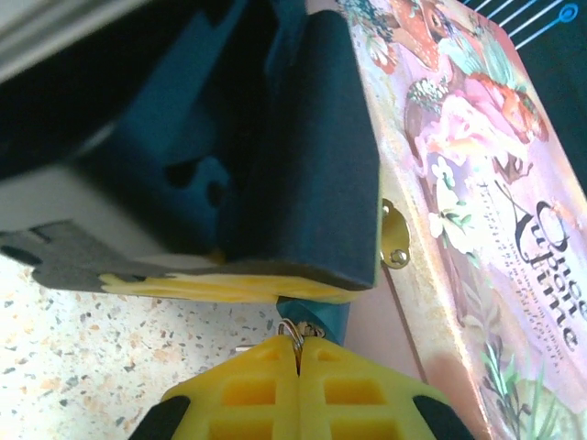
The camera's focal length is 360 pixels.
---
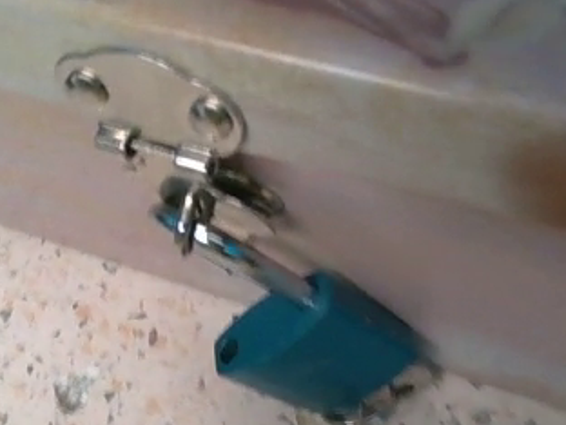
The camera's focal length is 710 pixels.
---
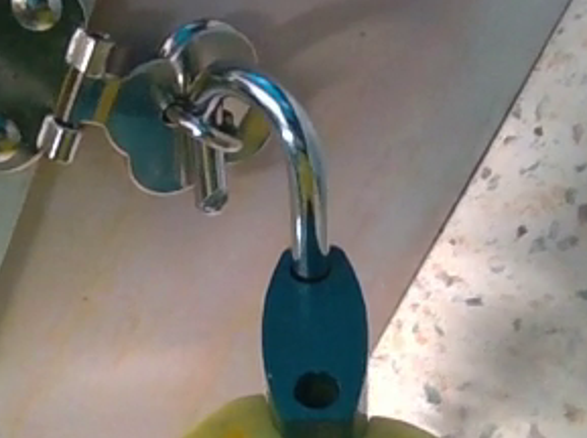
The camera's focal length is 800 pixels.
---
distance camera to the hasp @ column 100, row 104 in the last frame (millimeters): 89
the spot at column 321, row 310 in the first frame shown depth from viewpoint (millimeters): 92
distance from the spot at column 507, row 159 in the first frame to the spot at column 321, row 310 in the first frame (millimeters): 131
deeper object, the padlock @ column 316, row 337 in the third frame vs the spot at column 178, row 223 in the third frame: spot at column 178, row 223 in the third frame
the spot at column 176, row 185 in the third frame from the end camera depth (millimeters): 34
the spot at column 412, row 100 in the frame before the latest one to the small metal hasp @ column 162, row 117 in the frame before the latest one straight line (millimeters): 30
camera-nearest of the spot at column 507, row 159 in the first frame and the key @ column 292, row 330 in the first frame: key @ column 292, row 330 in the first frame
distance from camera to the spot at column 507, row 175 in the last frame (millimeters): 126
